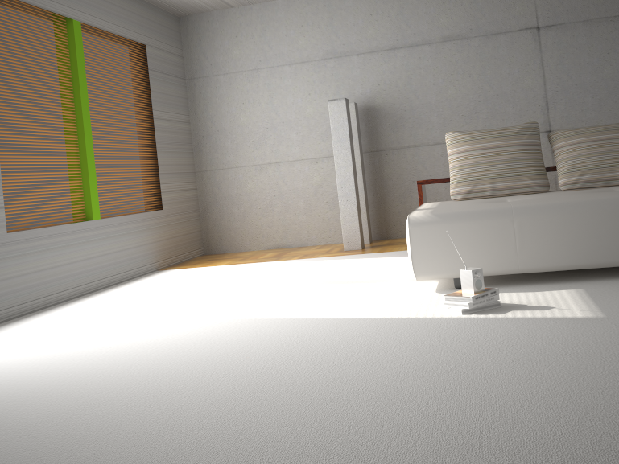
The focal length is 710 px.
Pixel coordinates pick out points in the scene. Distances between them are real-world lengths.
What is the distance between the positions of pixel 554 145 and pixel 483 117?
255 centimetres

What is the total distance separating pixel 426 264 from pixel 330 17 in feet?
16.2

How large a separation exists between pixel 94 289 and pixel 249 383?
408cm

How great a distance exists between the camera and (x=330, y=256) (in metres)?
7.52

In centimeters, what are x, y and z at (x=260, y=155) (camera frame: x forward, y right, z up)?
(904, -63, 98)

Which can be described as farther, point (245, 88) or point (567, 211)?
point (245, 88)

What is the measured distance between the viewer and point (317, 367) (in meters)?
3.19

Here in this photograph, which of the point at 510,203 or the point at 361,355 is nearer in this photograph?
the point at 361,355

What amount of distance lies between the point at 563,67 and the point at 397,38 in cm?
197

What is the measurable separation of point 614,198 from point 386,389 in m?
2.45

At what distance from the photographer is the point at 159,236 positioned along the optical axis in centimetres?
813

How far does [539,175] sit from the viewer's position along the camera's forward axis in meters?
5.73

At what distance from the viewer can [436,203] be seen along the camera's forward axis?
5952mm

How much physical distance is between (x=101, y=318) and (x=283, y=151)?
170 inches

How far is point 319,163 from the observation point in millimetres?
8880

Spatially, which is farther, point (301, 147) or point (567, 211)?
point (301, 147)

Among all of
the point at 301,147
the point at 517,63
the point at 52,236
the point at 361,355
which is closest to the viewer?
the point at 361,355

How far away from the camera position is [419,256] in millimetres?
4708

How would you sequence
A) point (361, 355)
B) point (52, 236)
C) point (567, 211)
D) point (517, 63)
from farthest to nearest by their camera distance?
point (517, 63) → point (52, 236) → point (567, 211) → point (361, 355)

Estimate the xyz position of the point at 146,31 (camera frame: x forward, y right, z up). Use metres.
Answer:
(8.17, -1.91, 2.35)

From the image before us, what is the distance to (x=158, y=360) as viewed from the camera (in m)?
3.66

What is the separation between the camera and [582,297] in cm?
407

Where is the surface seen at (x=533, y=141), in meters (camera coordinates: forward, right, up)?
(5.89, 1.87, 0.75)
